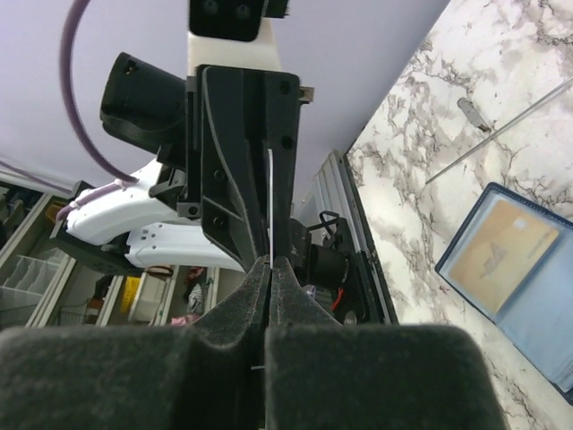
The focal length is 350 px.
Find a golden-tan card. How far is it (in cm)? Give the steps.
Location: (512, 239)
Endpoints: (469, 293), (530, 214)
Span in the image = √((530 − 469)² + (293 − 214)²) = 100 px
True span ≈ 8.4 cm
Distance = focal length × true span ÷ span in the image = 350 × 8.4 ÷ 100 = 29.4 cm
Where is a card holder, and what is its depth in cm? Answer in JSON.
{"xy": [508, 257], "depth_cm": 29.1}
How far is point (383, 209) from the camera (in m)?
0.515
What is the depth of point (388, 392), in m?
0.029
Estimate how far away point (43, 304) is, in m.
1.668
